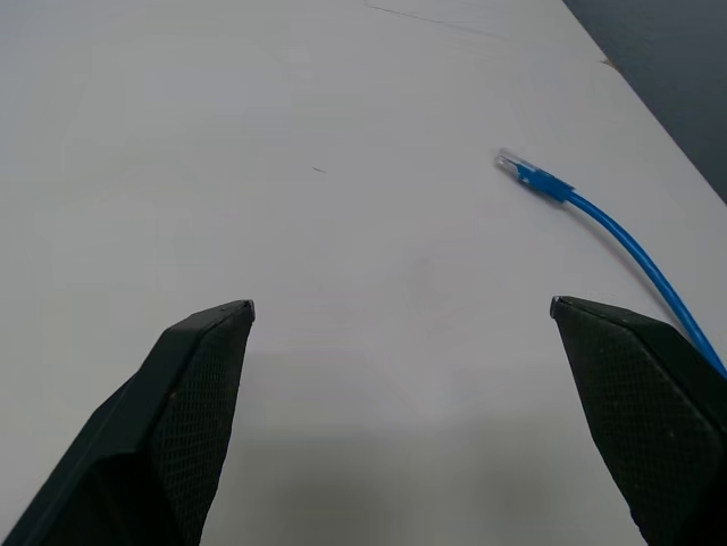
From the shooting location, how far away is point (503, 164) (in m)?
0.226

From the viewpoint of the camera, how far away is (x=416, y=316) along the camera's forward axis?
15.9 cm

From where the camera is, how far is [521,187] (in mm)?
229

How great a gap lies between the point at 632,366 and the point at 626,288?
0.483 feet

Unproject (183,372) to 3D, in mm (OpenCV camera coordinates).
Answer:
(-26, 15, 66)

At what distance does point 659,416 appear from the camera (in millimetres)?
66

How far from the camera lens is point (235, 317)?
8.9 centimetres

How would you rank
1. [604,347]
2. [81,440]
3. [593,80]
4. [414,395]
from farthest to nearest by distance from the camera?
[593,80] → [414,395] → [604,347] → [81,440]

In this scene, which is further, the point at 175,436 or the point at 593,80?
the point at 593,80

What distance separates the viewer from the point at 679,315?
0.177 meters

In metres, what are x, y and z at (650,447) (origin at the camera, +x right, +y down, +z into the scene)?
(0.045, 0.027, 0.068)

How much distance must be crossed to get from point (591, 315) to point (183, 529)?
0.079 m

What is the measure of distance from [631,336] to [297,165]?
0.162m

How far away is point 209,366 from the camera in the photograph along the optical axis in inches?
2.95

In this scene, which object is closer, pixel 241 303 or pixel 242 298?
pixel 241 303

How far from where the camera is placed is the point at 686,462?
2.41 inches
